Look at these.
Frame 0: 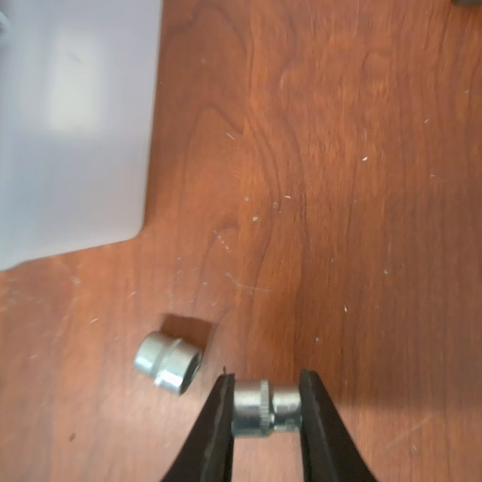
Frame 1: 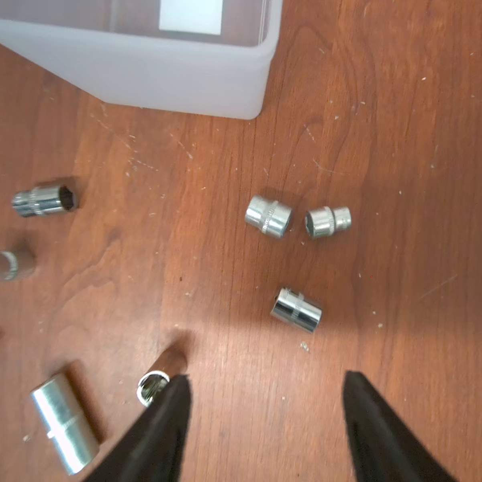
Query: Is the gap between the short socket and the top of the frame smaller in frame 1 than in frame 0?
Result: yes
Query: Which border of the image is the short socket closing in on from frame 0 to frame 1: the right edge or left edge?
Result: right edge
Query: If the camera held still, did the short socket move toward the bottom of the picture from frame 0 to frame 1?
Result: no
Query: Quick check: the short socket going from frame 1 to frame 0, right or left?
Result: left
